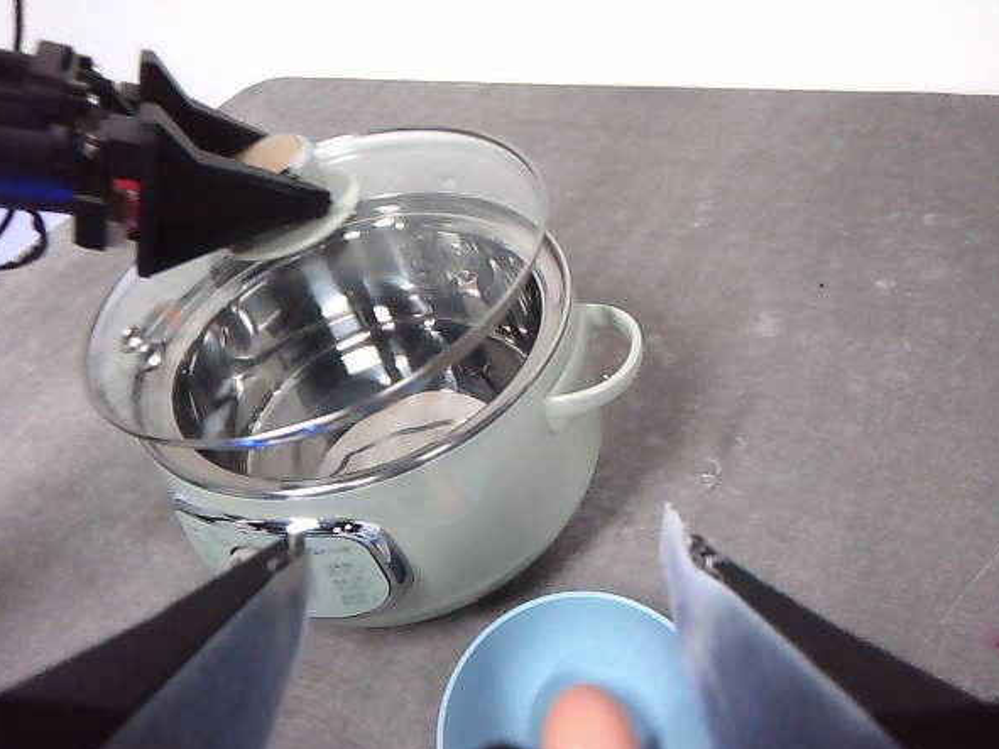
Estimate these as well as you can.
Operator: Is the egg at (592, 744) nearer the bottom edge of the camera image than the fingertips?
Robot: Yes
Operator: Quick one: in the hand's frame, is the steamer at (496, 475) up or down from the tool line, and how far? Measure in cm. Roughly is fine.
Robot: Down 9 centimeters
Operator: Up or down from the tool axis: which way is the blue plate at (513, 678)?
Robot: Down
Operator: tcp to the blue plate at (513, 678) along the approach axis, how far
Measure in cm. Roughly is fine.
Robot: ~17 centimeters
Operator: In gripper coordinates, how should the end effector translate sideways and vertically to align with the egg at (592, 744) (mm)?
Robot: Right 43 millimeters / down 179 millimeters
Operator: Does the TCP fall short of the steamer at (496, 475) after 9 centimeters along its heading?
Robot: Yes
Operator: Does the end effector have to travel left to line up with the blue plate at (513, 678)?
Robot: No
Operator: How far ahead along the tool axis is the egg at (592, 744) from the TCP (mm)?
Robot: ~134 millimeters
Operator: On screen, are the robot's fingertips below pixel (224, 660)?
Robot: No
